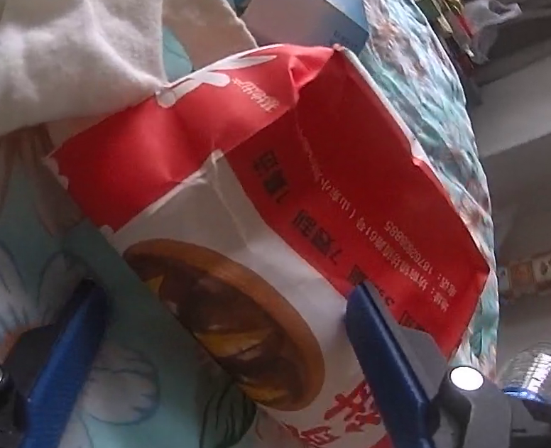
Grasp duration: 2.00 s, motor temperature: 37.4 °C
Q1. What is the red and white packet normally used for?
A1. Holding packaged food

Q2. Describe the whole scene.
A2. A red and white packet with printed writing and a picture of food in a brown bowl lies on a teal, flower-patterned surface. Dark gripper fingers reach in from the bottom of the view. A pale cloth lies at the top left, with part of a blue object beside it at the top.

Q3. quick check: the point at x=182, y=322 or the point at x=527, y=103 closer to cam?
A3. point at x=182, y=322

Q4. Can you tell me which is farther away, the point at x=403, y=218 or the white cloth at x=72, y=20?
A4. point at x=403, y=218

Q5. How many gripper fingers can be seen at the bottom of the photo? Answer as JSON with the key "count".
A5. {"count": 2}

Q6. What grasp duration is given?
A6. The grasp duration is 2.00 s.

